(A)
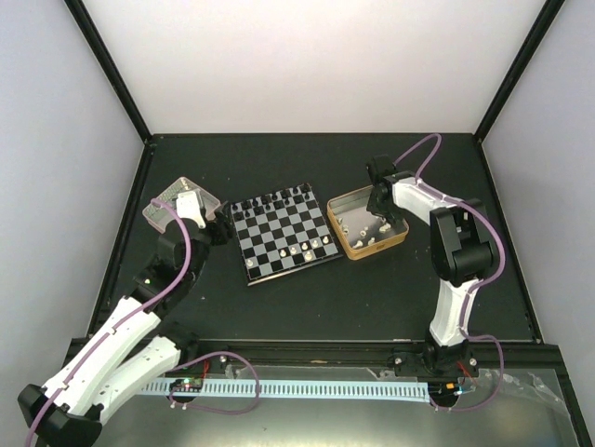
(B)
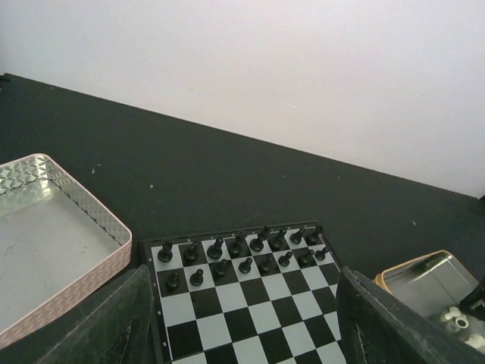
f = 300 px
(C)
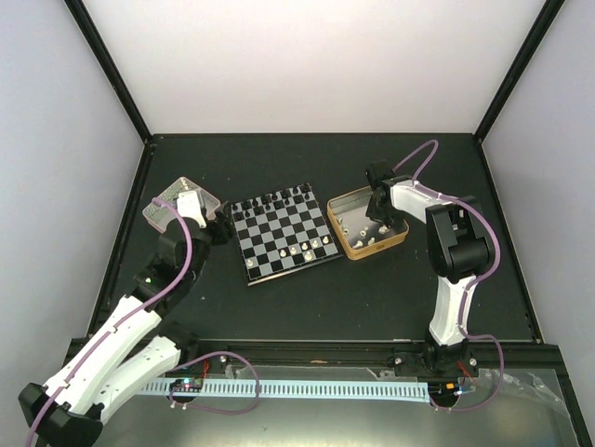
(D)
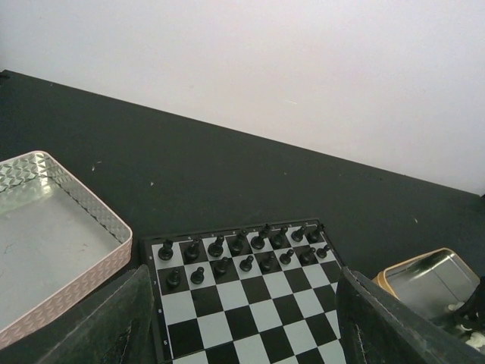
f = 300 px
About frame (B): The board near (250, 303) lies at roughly 35 cm from the camera.
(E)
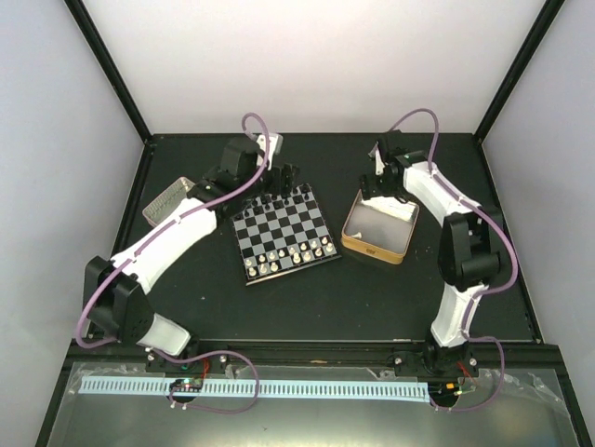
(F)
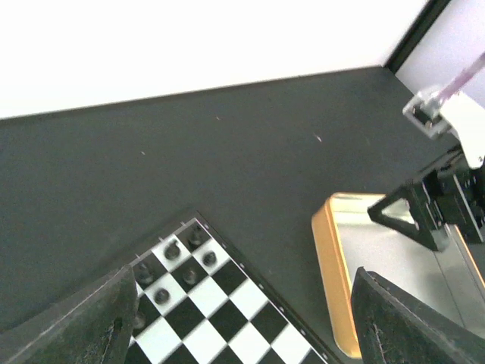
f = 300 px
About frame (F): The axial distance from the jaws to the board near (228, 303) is 16 cm.
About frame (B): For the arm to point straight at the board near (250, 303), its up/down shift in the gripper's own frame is 21 cm down.
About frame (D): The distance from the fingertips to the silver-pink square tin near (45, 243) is 33 cm.
